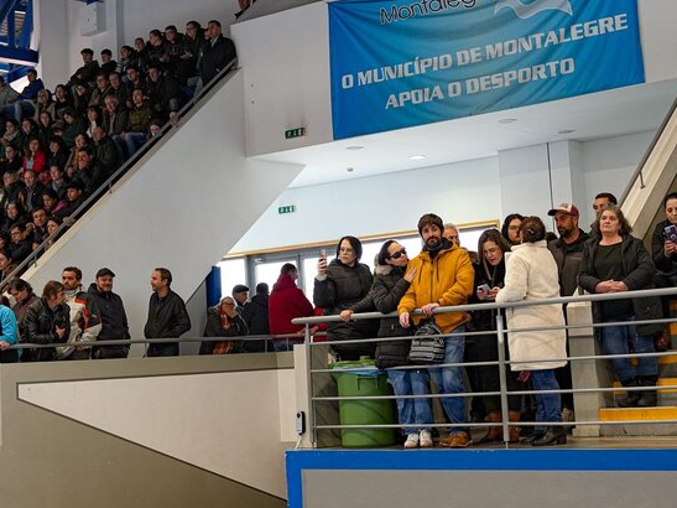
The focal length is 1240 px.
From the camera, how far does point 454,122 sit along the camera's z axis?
14590mm

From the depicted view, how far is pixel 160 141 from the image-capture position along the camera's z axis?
15.9m

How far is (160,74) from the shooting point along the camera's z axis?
1699 centimetres

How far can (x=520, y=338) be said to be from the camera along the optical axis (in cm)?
790

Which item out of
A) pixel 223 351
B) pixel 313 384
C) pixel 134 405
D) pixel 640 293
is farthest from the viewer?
pixel 223 351

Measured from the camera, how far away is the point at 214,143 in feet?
53.3

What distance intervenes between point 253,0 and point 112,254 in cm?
438

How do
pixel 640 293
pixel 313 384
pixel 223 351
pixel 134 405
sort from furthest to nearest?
pixel 223 351 → pixel 134 405 → pixel 313 384 → pixel 640 293

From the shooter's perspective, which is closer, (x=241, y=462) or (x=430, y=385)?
(x=430, y=385)

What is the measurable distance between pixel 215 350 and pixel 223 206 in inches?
117

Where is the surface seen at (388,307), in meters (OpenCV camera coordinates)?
(0.35, 0.37, 8.69)

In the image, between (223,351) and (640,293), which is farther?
(223,351)

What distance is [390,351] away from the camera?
8.44 m

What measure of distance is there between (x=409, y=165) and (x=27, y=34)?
11.8m

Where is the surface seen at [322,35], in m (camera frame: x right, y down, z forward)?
(-0.21, -2.77, 15.69)

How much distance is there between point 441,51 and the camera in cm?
1451

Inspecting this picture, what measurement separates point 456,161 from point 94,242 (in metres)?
5.61

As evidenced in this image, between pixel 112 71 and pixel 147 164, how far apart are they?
3198 millimetres

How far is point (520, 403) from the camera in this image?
8.48 meters

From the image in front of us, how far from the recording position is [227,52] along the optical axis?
16627 mm

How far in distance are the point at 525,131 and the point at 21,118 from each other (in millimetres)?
8178

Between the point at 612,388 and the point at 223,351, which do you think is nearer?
the point at 612,388

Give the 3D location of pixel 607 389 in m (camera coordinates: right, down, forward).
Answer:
(1.56, 0.79, 7.21)
